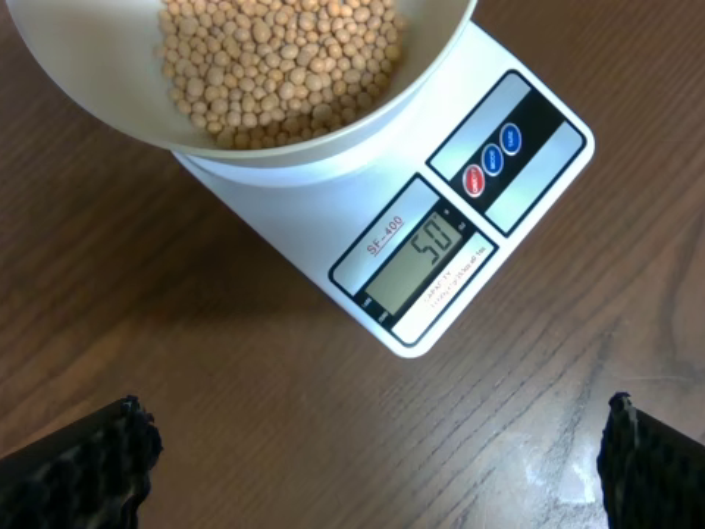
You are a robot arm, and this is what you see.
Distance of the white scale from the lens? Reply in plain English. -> About 23.7 cm.
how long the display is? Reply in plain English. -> Estimated 5.2 cm.
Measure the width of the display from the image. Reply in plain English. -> About 2.0 cm, judging by the image.
